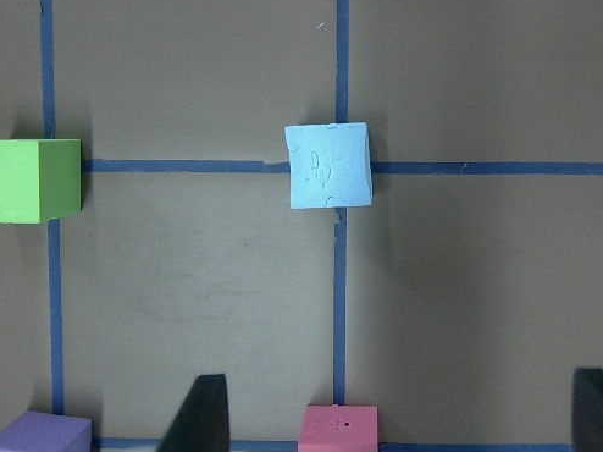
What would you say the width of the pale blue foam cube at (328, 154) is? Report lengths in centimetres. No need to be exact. 6 centimetres.
